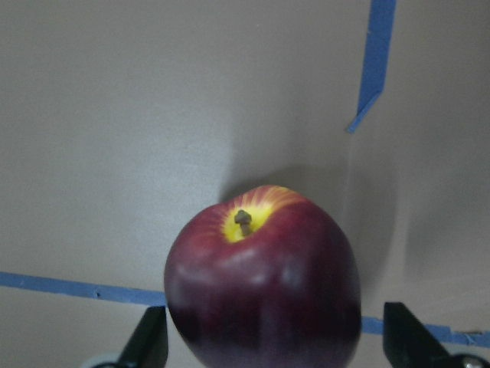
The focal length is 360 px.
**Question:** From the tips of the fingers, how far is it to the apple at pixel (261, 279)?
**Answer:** 5.1 cm

